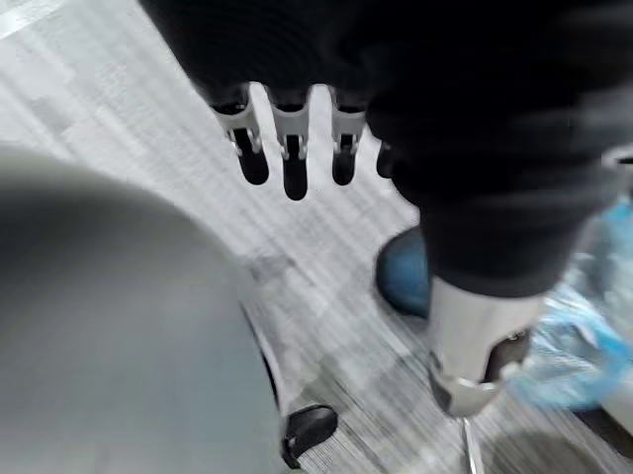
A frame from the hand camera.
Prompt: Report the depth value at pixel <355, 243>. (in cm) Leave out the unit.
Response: 61.2

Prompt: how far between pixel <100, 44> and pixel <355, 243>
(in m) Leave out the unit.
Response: 0.580

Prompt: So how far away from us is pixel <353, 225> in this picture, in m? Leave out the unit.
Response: 0.615

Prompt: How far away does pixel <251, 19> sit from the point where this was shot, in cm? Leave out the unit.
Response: 5.5

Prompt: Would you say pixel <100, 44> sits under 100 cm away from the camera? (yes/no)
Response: yes

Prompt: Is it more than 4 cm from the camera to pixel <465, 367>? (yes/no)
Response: yes

